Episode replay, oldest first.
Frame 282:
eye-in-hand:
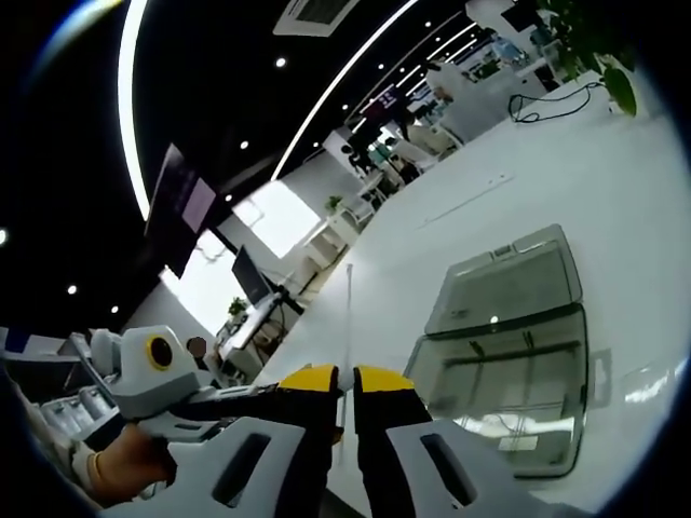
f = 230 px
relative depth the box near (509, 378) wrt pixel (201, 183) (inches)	-21
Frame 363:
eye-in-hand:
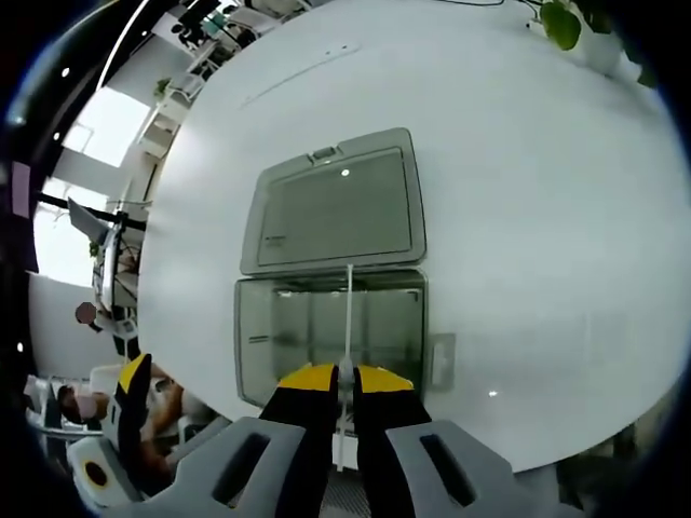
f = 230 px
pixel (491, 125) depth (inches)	6
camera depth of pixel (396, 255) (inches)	6
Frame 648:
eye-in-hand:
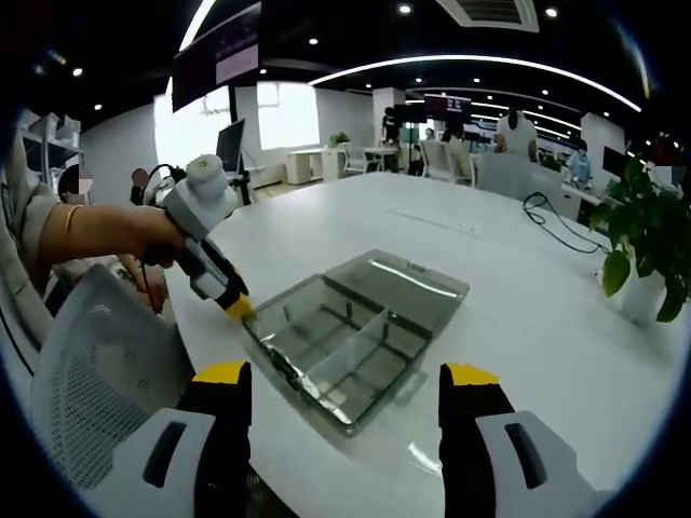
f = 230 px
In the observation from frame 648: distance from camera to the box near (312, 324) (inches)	11
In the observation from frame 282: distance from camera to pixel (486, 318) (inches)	7
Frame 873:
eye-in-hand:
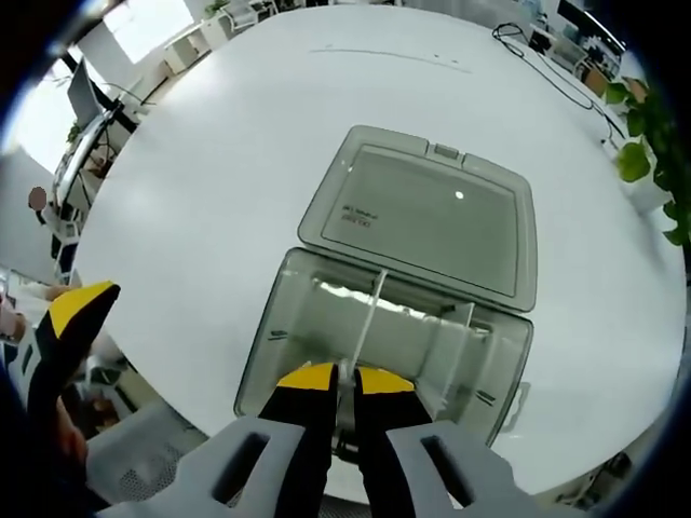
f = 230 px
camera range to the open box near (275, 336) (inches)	6
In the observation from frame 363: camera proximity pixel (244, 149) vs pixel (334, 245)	pixel (334, 245)
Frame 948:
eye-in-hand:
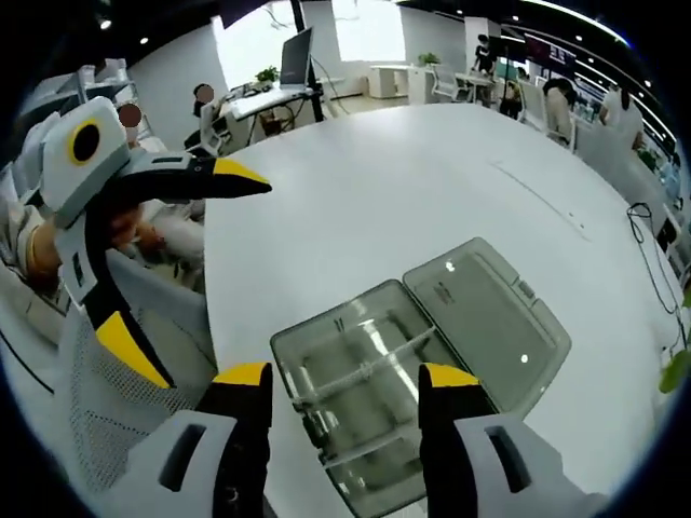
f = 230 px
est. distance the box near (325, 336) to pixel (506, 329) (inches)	7
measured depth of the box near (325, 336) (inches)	8
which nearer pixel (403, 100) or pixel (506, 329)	pixel (506, 329)
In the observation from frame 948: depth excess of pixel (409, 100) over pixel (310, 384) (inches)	110
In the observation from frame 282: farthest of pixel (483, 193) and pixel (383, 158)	pixel (383, 158)
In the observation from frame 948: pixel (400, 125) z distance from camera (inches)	21
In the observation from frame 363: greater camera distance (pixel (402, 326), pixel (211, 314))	pixel (211, 314)
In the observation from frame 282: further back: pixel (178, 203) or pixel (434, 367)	pixel (178, 203)
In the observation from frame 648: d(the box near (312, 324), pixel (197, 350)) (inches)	6
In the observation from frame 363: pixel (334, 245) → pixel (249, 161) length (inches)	9
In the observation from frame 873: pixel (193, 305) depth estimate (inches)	7
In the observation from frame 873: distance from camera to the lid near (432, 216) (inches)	6
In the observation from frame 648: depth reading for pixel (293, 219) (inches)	24
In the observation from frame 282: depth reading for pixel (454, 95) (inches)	61
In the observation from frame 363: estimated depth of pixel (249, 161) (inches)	12
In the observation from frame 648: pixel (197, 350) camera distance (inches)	9
